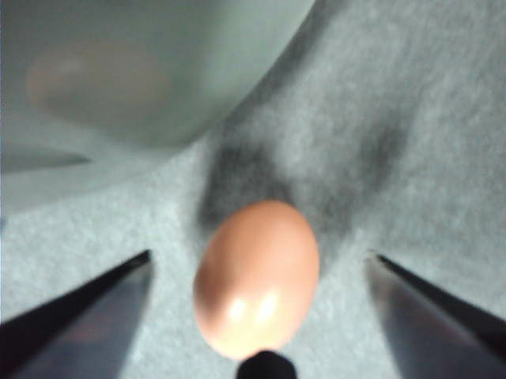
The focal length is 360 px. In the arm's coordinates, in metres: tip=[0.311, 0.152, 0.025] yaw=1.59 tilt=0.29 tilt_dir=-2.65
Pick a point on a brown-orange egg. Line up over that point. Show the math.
Brown-orange egg: at (257, 278)
Where the gripper would land: (258, 257)
Offset right in the image ≈ 0.002 m
Offset up in the image ≈ -0.002 m
Image right, in the arm's axes = (cos(yaw), sin(yaw)) = (cos(1.59), sin(1.59)) = (-0.019, 1.000)
Image up, in the arm's axes = (-sin(yaw), cos(yaw)) = (-1.000, -0.019)
Move = offset right × image right + offset up × image up = 0.002 × (-0.019, 1.000) + (-0.002) × (-1.000, -0.019) = (0.002, 0.002) m
Target = tip + move = (0.311, 0.152) + (0.002, 0.002) = (0.313, 0.154) m
Distance to move = √(0.002² + 0.002²) = 0.003 m
Already lined up (within 0.02 m)? 0.003 < 0.02, so yes
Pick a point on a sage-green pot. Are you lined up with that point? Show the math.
Sage-green pot: at (143, 71)
Where the gripper would land: (258, 257)
Offset right in the image ≈ -0.008 m
Offset up in the image ≈ 0.051 m
Image right, in the arm's axes = (cos(yaw), sin(yaw)) = (cos(1.59), sin(1.59)) = (-0.019, 1.000)
Image up, in the arm's axes = (-sin(yaw), cos(yaw)) = (-1.000, -0.019)
Move = offset right × image right + offset up × image up = -0.008 × (-0.019, 1.000) + 0.051 × (-1.000, -0.019) = (-0.051, -0.009) m
Target = tip + move = (0.311, 0.152) + (-0.051, -0.009) = (0.260, 0.143) m
Distance to move = √((-0.051)² + (-0.009)²) = 0.052 m
Lined up (within 0.02 m)? 0.052 ≥ 0.02, so no
